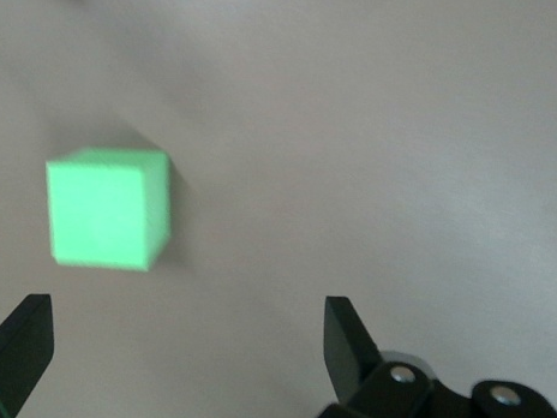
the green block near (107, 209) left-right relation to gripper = left
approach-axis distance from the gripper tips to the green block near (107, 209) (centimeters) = 12
